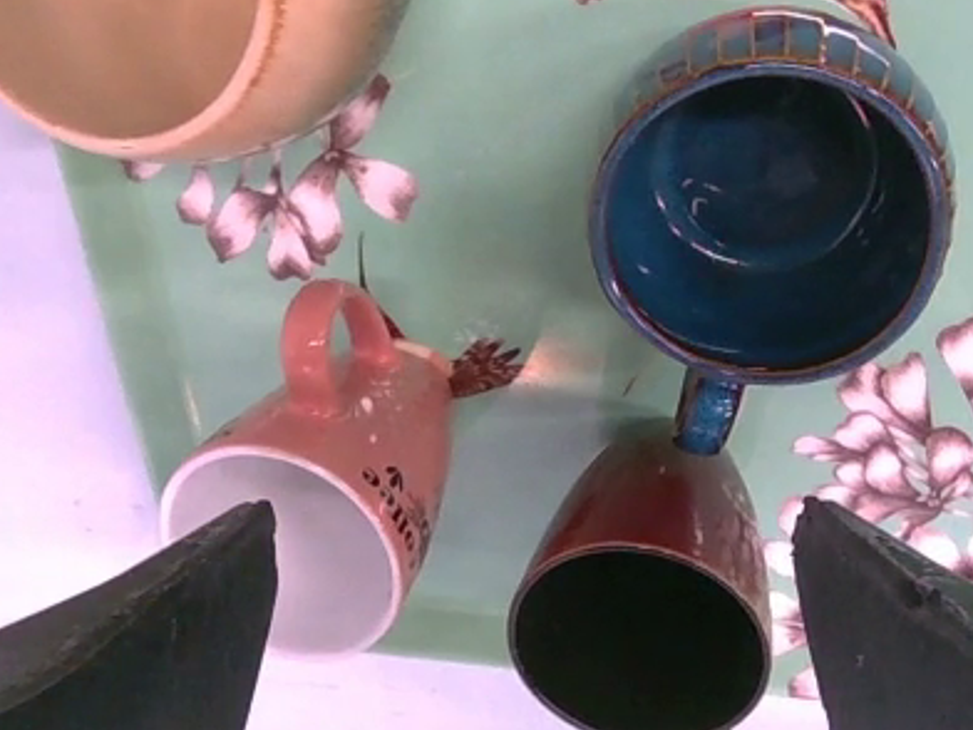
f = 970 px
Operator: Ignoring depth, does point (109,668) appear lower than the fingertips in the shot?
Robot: yes
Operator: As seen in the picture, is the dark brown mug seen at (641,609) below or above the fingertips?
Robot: below
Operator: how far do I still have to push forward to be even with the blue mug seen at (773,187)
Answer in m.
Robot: roughly 0.135 m
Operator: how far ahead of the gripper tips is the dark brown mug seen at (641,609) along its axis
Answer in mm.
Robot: roughly 55 mm
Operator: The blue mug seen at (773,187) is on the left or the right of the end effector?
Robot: right
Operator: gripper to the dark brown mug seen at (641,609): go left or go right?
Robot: right
